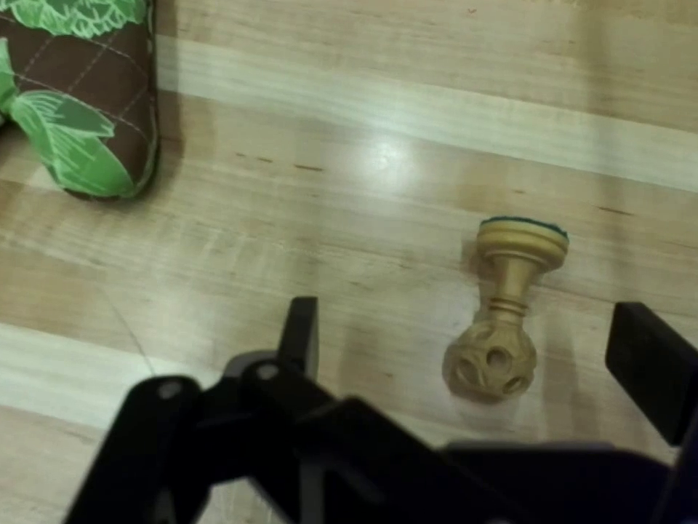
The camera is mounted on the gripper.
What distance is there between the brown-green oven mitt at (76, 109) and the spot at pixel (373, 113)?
Roughly 0.110m in a straight line.

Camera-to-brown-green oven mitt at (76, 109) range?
Approximately 0.193m.

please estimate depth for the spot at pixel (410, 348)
The spot at pixel (410, 348) sits about 0.190m away.

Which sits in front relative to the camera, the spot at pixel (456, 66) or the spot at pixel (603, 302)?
Should be the spot at pixel (603, 302).

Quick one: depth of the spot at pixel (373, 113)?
Approximately 0.218m.

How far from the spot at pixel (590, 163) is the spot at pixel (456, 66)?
Just about 0.068m.

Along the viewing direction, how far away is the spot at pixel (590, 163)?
Its depth is about 0.207m.

